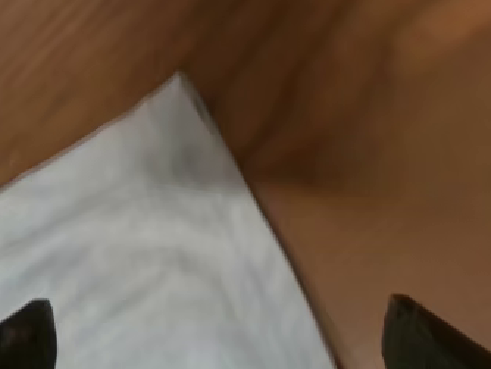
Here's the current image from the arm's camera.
<question>What's the approach distance from the fingertips to the cloth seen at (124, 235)?</question>
<answer>~8.9 cm</answer>
<question>Find the left/right offset of the cloth relative to the tips of the gripper.</question>
<answer>3.7 cm to the left</answer>
